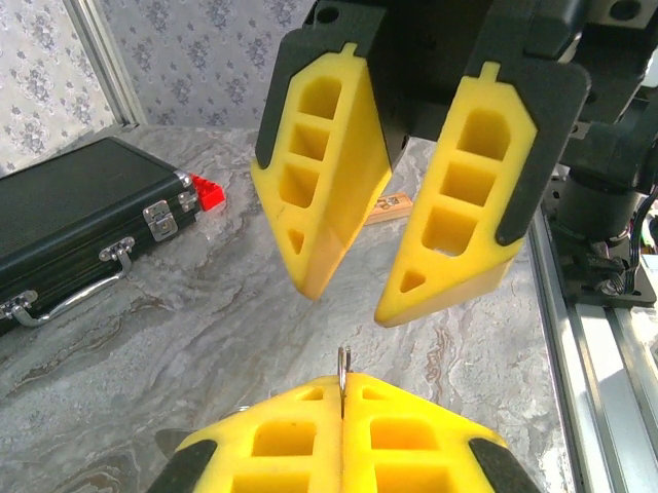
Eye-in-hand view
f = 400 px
**Question:** Find the case and give the pixel. Don't guess: give n/a if it isn't shown.
**Answer:** column 72, row 205

**Question:** Which one is more in the foreground, the surface at column 88, row 58 or the surface at column 565, row 46?
**Answer:** The surface at column 565, row 46.

